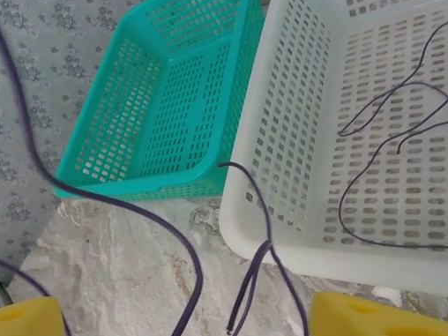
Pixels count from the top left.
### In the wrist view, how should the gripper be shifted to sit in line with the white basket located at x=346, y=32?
right by 19.2 cm / up by 5.8 cm

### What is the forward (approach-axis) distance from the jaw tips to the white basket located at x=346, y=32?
36.4 cm

